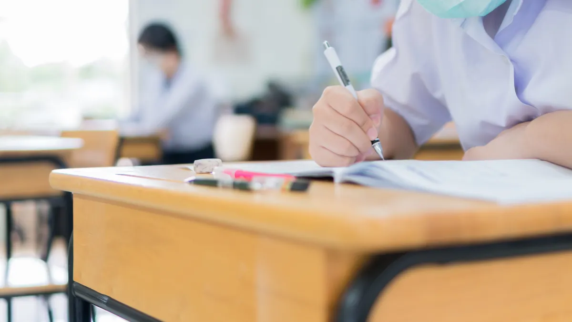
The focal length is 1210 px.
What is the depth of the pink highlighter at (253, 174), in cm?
102.9
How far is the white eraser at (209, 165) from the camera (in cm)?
112.5
